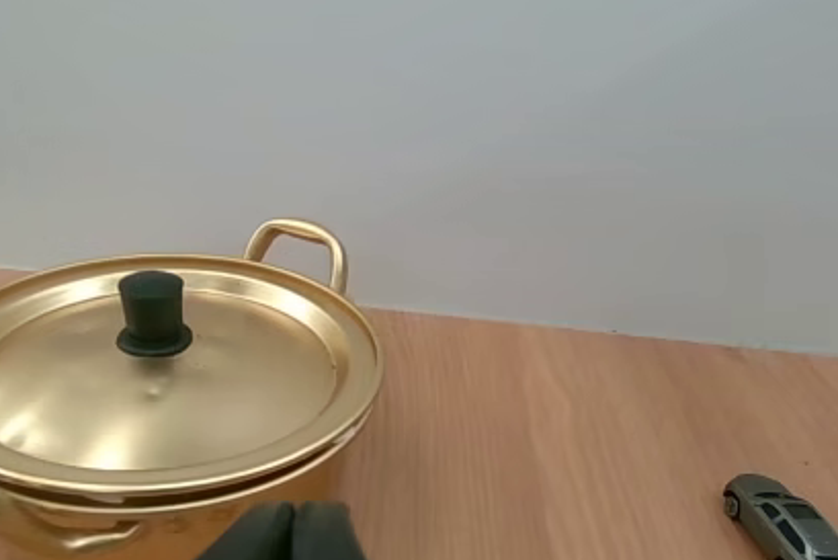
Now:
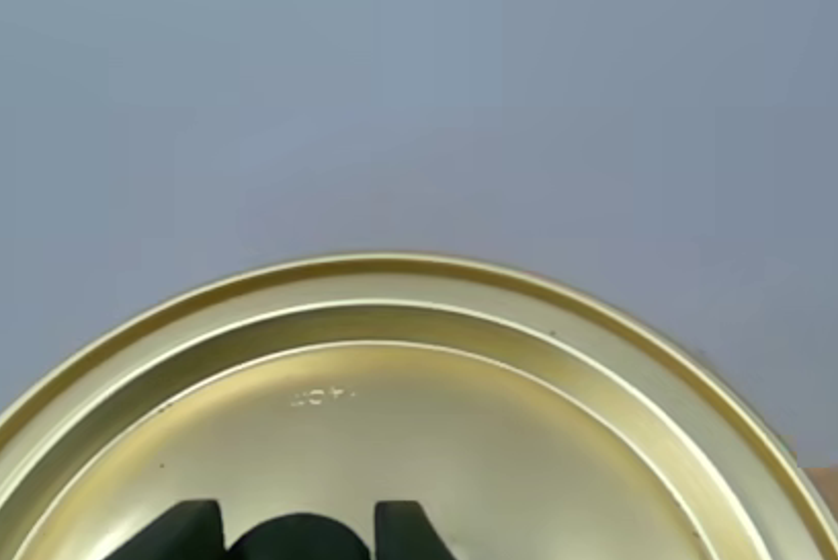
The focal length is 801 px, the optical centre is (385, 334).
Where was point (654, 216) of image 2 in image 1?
[366, 95]
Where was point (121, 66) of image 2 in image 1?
out of view
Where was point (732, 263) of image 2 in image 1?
[408, 140]
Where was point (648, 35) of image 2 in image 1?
out of view
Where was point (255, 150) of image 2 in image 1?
out of view
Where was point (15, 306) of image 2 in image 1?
out of view
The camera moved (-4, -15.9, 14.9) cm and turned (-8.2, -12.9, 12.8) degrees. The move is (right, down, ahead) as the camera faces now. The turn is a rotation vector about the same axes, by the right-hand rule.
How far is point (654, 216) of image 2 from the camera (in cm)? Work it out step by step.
Same point in image 1: (366, 95)
Lens distortion: small
With the camera's turn undone = (366, 95) rotated by (8.2, 12.9, -12.8) degrees = (481, -50)
Disparity in y = -50 - 216 = -266 px
Pixels from centre = -50 - 334 = -384 px
Depth = (focal length * move down - pixels from centre * move ahead) / disparity = (801 * (-15.9) - (-384) * 14.9) / (-266) = (-12735.9 - (-5721.6)) / (-266) = -7014.3 / (-266) = 26.4 cm
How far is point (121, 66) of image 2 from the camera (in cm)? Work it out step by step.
Same point in image 1: out of view, so can't triangulate
Depth ≈ 24.9 cm
